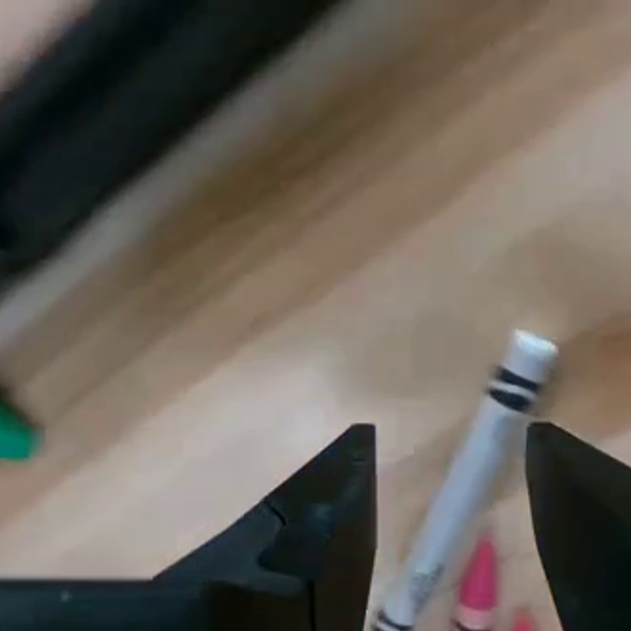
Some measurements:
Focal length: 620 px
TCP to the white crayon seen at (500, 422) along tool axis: 1.3 cm
